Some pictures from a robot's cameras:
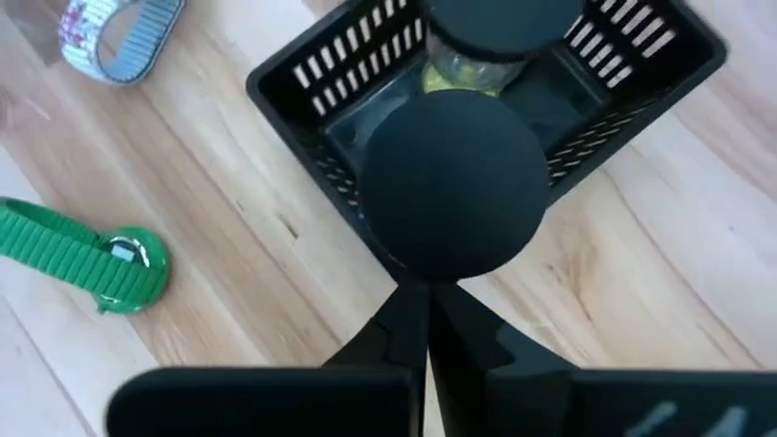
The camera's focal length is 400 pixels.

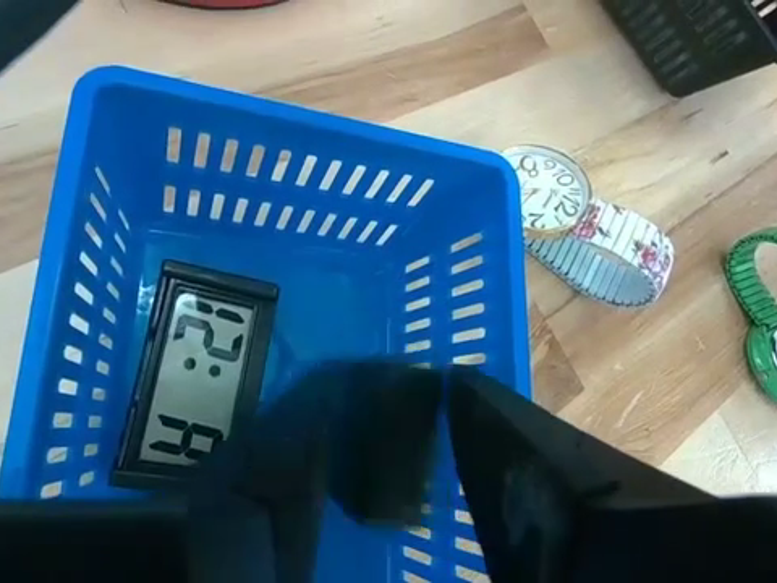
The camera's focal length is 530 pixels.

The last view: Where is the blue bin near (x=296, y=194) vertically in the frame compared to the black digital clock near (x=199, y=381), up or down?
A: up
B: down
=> A: up
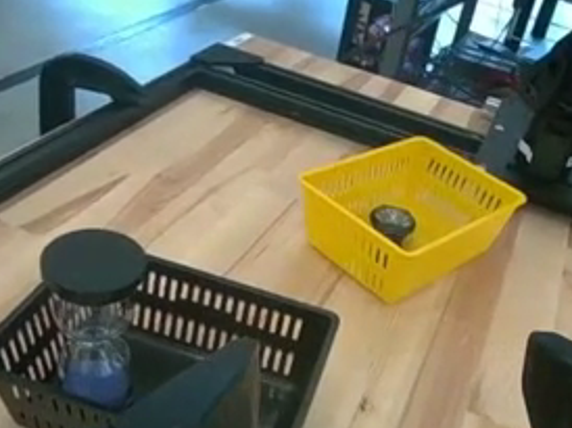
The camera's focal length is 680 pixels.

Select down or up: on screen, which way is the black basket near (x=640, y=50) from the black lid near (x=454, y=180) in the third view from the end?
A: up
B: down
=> A: up
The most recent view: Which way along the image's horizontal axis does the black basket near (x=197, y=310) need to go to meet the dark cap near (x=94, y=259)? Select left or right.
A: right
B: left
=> B: left
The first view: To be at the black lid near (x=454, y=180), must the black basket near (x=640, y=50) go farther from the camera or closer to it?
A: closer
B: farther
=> A: closer
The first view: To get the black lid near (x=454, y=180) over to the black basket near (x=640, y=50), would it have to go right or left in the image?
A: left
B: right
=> B: right
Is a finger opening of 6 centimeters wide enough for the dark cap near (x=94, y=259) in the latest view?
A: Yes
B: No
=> A: Yes
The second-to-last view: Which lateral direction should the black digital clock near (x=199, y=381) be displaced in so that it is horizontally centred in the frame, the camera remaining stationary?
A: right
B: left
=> A: right
